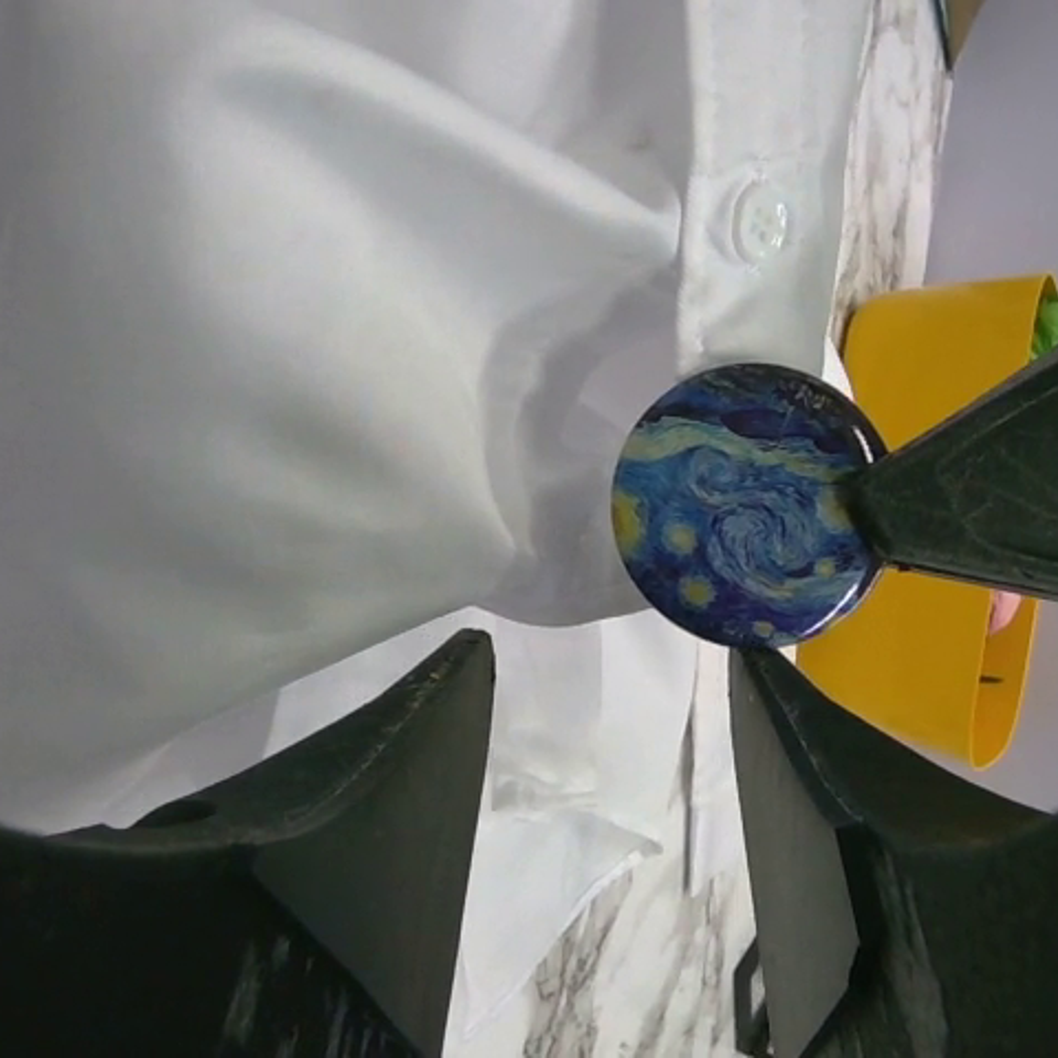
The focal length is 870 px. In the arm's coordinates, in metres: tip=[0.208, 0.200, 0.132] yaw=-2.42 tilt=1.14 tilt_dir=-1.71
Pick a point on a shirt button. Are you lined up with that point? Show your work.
Shirt button: at (761, 208)
Where the gripper would land, going straight down: (205, 561)
Offset right in the image ≈ 0.008 m
Offset up in the image ≈ 0.070 m
Image right, in the arm's axes = (cos(yaw), sin(yaw)) = (cos(-2.42), sin(-2.42)) = (-0.751, -0.661)
Image up, in the arm's axes = (-sin(yaw), cos(yaw)) = (0.661, -0.751)
Move = offset right × image right + offset up × image up = 0.008 × (-0.751, -0.661) + 0.070 × (0.661, -0.751) = (0.040, -0.058) m
New position = tip + move = (0.208, 0.200) + (0.040, -0.058) = (0.248, 0.142) m
Distance to move = √(0.040² + (-0.058)²) = 0.070 m
Lined up (within 0.02 m)? 0.070 ≥ 0.02, so no
